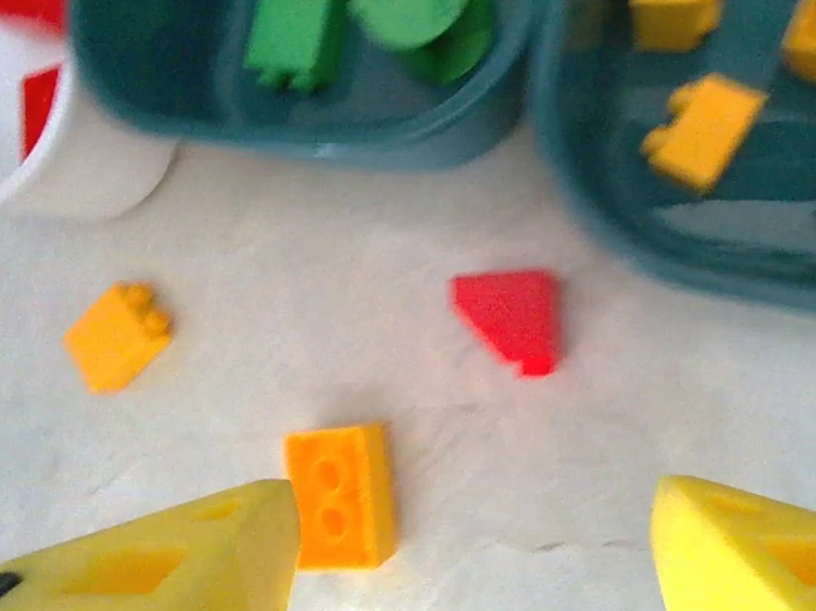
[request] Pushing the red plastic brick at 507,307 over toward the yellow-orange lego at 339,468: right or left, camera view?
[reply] Left.
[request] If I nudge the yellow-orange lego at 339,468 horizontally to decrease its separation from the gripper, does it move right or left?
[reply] Right.
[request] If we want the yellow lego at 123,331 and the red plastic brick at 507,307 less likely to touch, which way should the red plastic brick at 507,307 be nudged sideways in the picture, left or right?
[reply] Right.
